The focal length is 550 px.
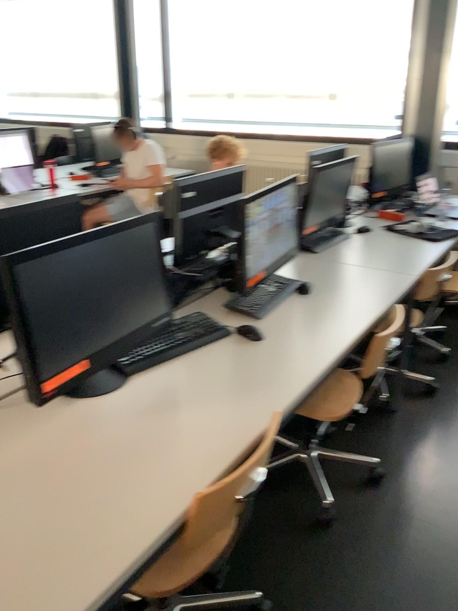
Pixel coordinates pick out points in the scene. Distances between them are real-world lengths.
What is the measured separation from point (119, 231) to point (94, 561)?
869 millimetres

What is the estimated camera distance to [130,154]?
4.83 m

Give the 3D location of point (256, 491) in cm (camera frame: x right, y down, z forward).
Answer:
(8, 54, 159)

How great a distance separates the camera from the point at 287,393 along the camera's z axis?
159cm

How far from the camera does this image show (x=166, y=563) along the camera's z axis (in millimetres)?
1367

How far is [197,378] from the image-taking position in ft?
5.46

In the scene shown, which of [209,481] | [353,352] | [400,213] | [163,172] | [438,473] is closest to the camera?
[209,481]

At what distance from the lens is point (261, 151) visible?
3.28 m

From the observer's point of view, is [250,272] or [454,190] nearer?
[250,272]

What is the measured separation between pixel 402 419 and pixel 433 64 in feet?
9.75

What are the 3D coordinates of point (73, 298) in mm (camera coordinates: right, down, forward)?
(-400, -18, 1411)

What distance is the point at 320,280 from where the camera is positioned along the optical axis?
8.18 feet

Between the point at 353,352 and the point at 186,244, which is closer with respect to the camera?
the point at 353,352

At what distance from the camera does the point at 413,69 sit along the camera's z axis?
4.34m

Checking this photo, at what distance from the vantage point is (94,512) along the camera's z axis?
115cm

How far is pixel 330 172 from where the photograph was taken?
9.21ft

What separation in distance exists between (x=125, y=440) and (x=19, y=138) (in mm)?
4050

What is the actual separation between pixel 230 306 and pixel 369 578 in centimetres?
108

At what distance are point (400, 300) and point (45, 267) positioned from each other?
148 cm

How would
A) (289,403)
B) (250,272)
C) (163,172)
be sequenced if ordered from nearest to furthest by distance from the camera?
1. (289,403)
2. (250,272)
3. (163,172)

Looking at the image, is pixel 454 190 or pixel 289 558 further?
pixel 454 190

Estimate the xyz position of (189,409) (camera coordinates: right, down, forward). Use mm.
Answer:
(-109, 285, 1512)

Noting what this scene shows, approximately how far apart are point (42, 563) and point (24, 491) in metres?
0.21
